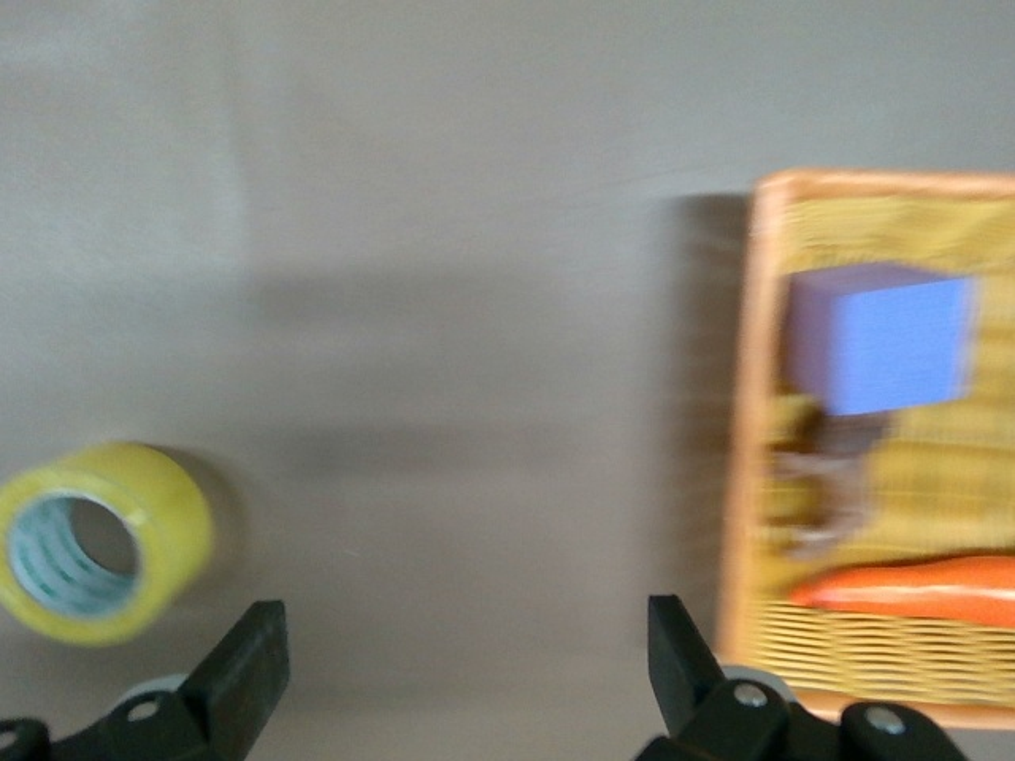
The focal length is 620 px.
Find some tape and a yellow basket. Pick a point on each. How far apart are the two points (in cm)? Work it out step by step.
Tape: at (61, 593), depth ~ 34.9 cm
Yellow basket: at (942, 474), depth ~ 36.5 cm
Offset across the image ~ 52.2 cm
Depth offset = 36.5 - 34.9 = 1.6 cm
Distance = sqrt(offset across the image**2 + depth offset**2) = sqrt(52.2**2 + 1.6**2) = 52.2 cm
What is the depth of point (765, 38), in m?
0.331
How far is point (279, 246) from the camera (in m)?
0.357
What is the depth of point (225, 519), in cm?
38.5
